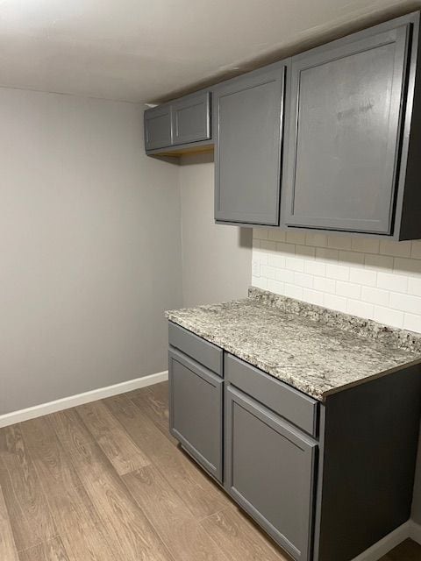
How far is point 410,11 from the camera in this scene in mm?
1650

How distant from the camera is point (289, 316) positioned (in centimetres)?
252

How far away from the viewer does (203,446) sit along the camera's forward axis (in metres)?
2.38

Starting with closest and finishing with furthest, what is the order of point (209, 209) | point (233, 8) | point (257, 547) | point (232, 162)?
point (233, 8) < point (257, 547) < point (232, 162) < point (209, 209)

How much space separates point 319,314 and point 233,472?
0.95 meters

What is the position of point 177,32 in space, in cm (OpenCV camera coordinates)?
(-14, -106, 184)

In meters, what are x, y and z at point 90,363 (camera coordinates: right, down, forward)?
(-0.93, 0.65, 3.37)

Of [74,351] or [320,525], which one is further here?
[74,351]

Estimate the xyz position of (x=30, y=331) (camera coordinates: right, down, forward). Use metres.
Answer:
(-1.28, 0.36, 3.06)

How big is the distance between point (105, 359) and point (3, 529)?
1.45 metres

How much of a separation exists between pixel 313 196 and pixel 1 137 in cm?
205

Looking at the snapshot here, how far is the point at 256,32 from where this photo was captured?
6.04ft

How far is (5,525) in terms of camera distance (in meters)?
2.14

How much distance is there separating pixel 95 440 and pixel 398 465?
188 centimetres

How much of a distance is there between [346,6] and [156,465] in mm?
2495

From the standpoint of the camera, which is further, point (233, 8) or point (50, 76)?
point (50, 76)

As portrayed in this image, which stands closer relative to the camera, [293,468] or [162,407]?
[293,468]

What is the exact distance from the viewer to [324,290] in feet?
7.77

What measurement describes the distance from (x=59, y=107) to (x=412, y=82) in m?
2.28

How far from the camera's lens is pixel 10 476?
2.51 meters

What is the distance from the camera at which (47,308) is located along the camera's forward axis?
3.11m

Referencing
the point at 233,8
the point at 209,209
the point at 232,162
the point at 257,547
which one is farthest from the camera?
the point at 209,209

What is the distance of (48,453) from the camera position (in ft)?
8.93
